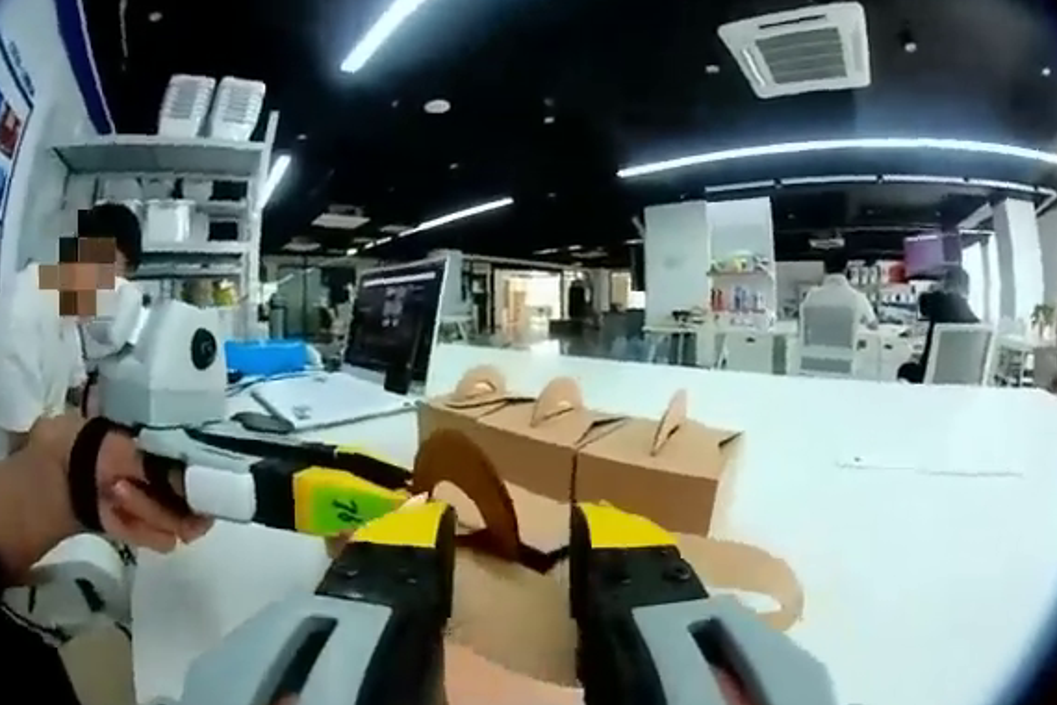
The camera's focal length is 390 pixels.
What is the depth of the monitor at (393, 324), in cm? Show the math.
Actual size ≈ 23.7 cm
Opposite edges: (383, 378), (405, 264)
Size in pixels = √((405 - 383)² + (378 - 264)²) = 116 px
Distance from the camera = focal length · actual size / size in pixels = 390 · 23.7 / 116 = 79.7 cm
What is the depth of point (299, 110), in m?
2.776
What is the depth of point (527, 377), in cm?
94.7
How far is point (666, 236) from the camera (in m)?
4.880
